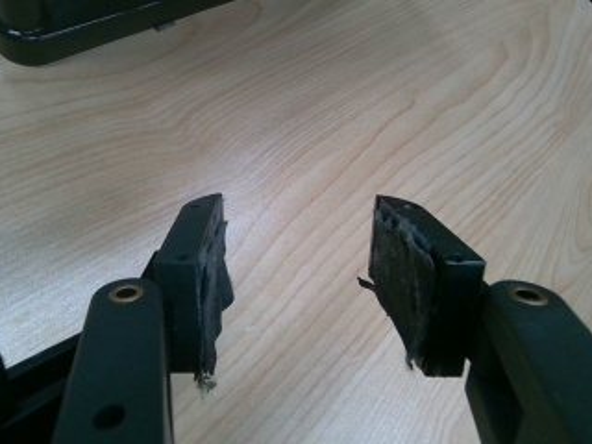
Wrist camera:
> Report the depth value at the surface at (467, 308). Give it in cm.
7.8 cm
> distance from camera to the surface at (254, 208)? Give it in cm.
16.7 cm
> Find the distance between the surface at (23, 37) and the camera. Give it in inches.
5.5 in
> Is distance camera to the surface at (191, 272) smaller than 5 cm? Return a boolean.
false
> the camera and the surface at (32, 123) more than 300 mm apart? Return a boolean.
false
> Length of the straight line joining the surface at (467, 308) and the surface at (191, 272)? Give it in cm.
5.2 cm
